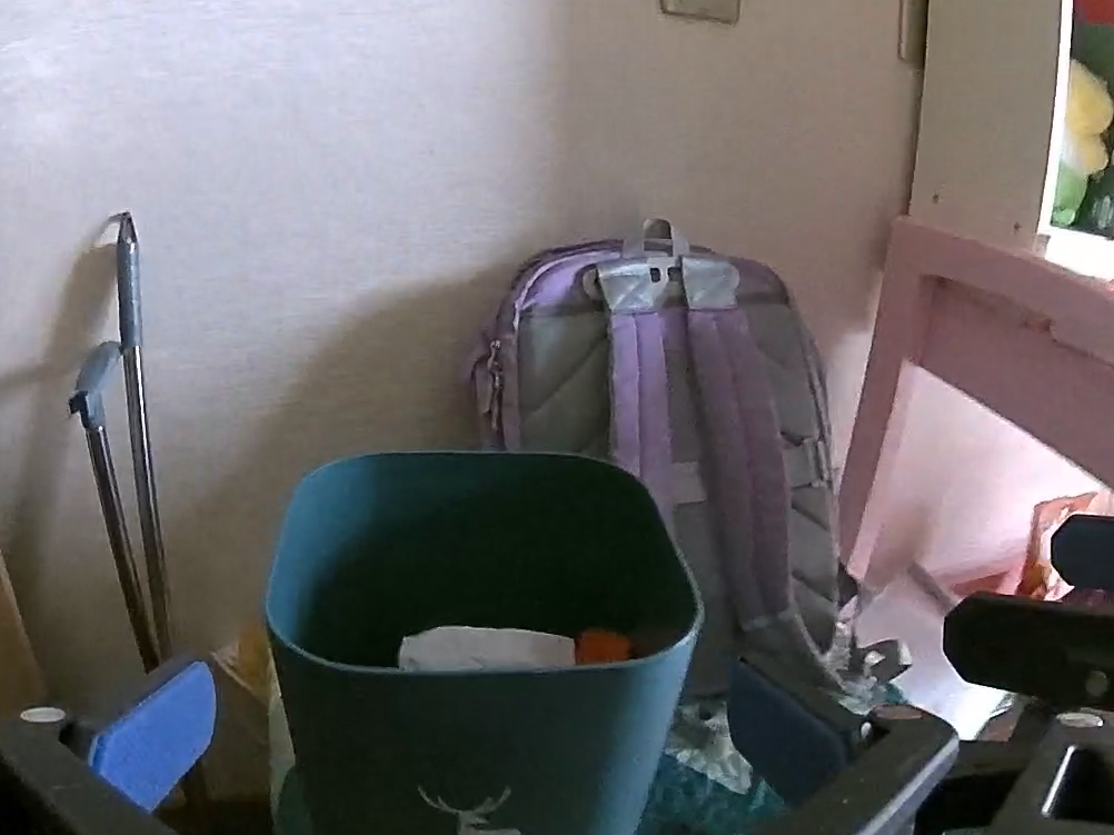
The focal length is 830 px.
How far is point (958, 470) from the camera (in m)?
1.007
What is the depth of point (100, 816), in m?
0.072
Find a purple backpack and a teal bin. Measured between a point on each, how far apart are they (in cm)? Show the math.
Purple backpack: at (668, 358), depth ≈ 69.6 cm
Teal bin: at (446, 784), depth ≈ 38.2 cm
Gap in the image plane ≈ 30.2 cm
Depth gap = 69.6 − 38.2 = 31.4 cm
Total distance = √(gap in the image plane² + depth gap²) = √(30.2² + 31.4²) = 43.6 cm
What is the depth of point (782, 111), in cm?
73.0
